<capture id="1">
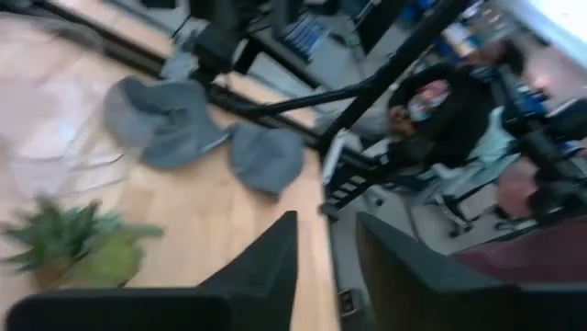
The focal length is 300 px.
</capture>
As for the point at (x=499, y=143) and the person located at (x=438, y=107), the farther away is the point at (x=499, y=143).
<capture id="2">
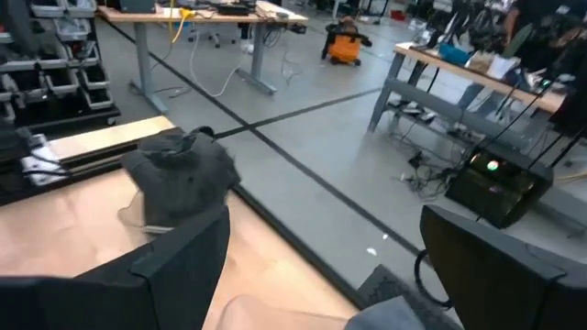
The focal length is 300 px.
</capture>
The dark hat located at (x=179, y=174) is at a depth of 0.55 meters.
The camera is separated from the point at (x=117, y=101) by 2.47 meters.
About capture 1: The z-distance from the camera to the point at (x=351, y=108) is 0.75 meters.
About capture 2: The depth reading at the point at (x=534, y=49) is 2.18 meters.
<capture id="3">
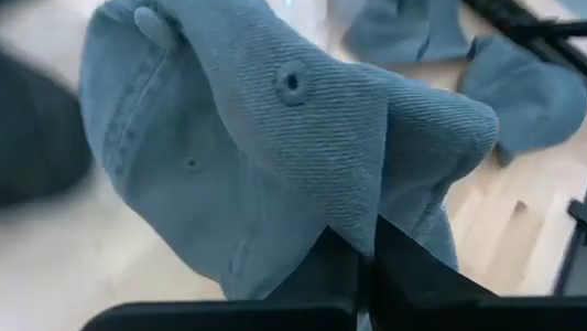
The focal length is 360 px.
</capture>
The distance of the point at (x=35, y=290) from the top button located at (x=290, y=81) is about 0.36 meters.
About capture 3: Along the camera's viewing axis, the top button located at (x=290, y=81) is 0.08 meters out.
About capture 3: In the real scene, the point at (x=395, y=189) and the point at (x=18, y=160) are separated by 0.32 meters, point to point.
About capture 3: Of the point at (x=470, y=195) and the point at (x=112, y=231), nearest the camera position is the point at (x=112, y=231).
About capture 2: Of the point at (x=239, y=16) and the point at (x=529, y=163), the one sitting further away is the point at (x=239, y=16).
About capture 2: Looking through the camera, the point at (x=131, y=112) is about 2.38 meters away.
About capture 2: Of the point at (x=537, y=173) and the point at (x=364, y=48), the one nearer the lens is the point at (x=537, y=173).
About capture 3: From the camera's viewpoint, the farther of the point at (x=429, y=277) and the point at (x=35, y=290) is the point at (x=35, y=290).
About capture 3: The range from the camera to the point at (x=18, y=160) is 0.30 meters.
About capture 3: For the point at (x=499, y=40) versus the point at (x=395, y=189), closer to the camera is the point at (x=395, y=189).
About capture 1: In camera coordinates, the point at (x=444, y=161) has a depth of 1.57 meters.
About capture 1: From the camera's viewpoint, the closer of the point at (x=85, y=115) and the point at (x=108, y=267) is the point at (x=108, y=267).
